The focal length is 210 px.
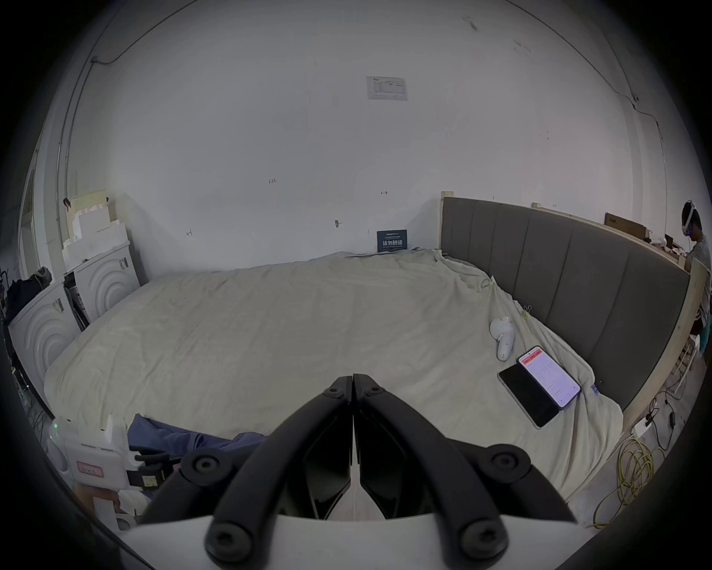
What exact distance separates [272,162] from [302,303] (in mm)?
840

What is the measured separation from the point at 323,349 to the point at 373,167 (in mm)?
979

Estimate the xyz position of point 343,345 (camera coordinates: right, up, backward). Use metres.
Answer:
(-0.030, -0.140, -0.480)

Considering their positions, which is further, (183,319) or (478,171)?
(478,171)

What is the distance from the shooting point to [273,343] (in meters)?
0.50

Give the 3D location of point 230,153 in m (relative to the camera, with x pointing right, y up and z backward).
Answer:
(-0.719, 0.759, -0.911)

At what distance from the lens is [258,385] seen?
37.5 centimetres

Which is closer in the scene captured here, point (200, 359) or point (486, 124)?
point (200, 359)

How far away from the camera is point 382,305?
2.051 feet

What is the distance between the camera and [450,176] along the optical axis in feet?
3.47

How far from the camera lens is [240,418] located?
0.30 m

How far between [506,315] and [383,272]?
0.50 metres

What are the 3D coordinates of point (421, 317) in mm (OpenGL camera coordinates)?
(176, -85, -547)

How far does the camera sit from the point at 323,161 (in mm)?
997

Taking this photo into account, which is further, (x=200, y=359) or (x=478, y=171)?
(x=478, y=171)

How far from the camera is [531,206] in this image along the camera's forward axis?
44.68 inches

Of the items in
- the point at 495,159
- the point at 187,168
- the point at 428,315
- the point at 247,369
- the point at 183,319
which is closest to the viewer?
the point at 247,369

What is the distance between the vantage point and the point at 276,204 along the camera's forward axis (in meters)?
1.07

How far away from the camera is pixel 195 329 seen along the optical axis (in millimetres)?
541

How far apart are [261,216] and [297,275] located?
47.5 centimetres

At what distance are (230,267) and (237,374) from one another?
1.01m

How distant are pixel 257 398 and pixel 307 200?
1.00 metres

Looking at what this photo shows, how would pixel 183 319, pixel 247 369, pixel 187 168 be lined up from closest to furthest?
pixel 247 369 < pixel 183 319 < pixel 187 168
